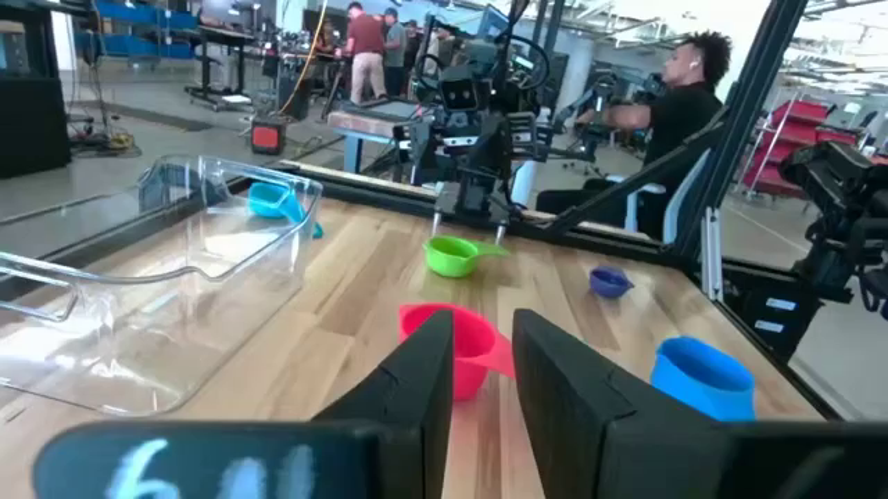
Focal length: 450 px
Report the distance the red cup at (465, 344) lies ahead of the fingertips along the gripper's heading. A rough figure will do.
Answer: 23 cm
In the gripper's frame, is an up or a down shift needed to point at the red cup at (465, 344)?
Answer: down
